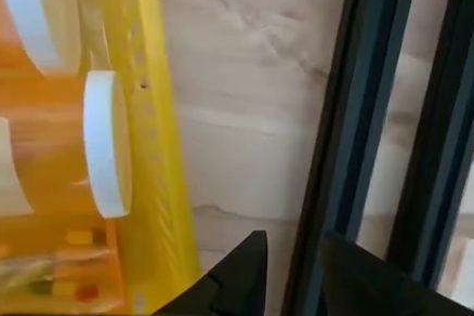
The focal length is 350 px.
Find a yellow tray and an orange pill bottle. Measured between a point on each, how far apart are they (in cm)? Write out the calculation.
Yellow tray: pixel (158, 252), depth ~ 11.7 cm
Orange pill bottle: pixel (21, 139), depth ~ 9.0 cm
Offset across the image ~ 4.4 cm
Depth offset = 11.7 - 9.0 = 2.7 cm
Distance = sqrt(offset across the image**2 + depth offset**2) = sqrt(4.4**2 + 2.7**2) = 5.2 cm
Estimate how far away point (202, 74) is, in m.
0.14
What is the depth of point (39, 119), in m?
0.09
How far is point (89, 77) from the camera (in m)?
0.09
